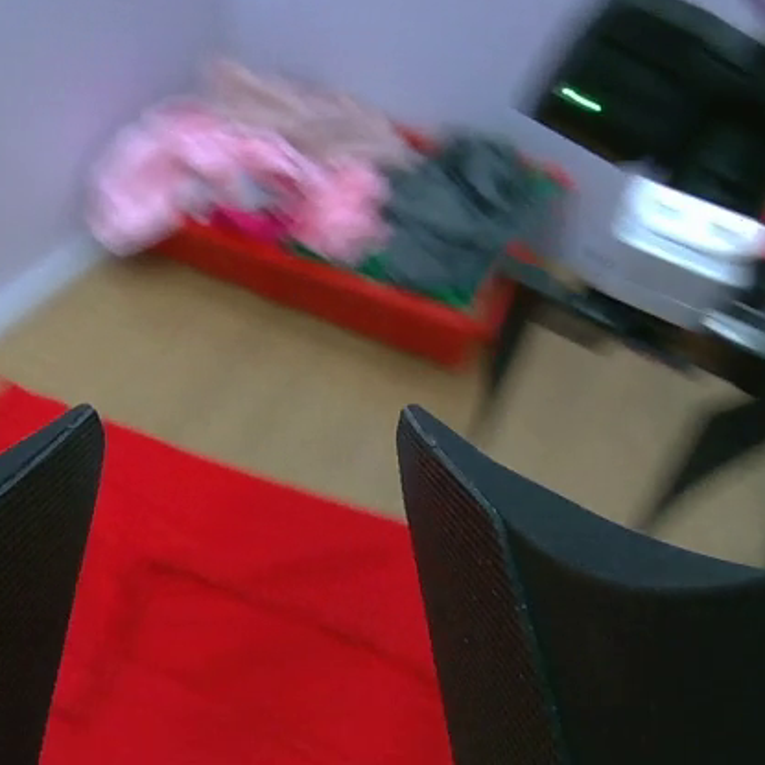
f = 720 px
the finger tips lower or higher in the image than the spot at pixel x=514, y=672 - higher
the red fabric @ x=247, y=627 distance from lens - 50 cm
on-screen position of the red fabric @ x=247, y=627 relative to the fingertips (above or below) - below
